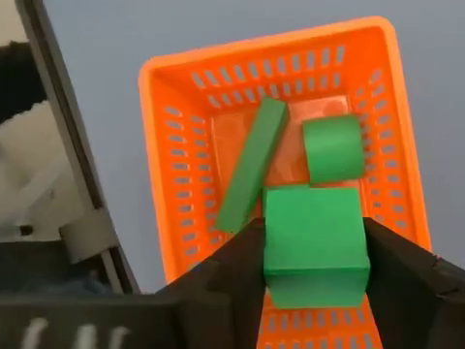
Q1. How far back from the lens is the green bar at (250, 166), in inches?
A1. Approx. 6.7 in

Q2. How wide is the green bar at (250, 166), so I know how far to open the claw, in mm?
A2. Approx. 18 mm

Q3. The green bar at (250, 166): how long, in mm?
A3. Approx. 76 mm

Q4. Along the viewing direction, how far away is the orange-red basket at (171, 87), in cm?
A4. Approx. 15.2 cm

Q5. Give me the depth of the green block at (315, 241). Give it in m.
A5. Approx. 0.088 m

